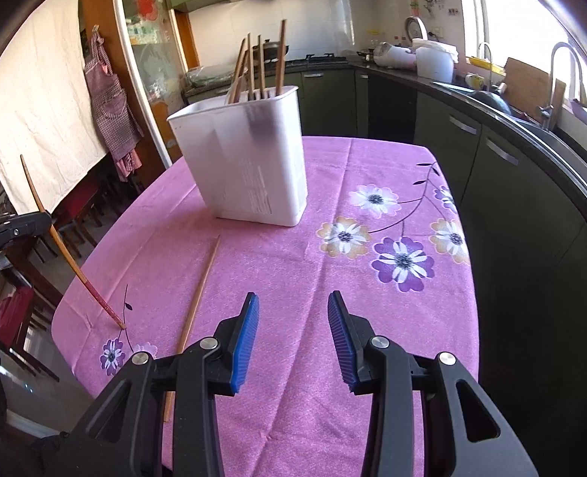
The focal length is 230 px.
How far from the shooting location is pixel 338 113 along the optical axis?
5.305 ft

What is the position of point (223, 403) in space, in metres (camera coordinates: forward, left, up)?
(0.152, 0.059, -0.138)

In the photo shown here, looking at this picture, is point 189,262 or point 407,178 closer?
point 189,262

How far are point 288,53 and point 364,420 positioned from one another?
2363mm

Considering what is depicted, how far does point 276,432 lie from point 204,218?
290 millimetres

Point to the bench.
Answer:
(15,318)

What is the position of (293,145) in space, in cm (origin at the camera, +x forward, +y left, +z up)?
(21.9, 0.0, 9.3)

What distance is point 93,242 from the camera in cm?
134.0

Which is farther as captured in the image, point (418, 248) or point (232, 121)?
point (418, 248)

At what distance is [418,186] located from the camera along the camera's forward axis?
0.314 metres

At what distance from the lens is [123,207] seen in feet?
6.095

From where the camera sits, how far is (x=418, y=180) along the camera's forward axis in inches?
12.84

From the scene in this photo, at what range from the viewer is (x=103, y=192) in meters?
1.511

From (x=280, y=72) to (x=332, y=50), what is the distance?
2.194m

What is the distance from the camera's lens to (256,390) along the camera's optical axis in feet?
0.524

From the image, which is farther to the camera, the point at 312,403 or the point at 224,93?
the point at 224,93

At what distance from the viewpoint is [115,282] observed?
0.261 metres

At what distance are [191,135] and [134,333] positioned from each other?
234mm
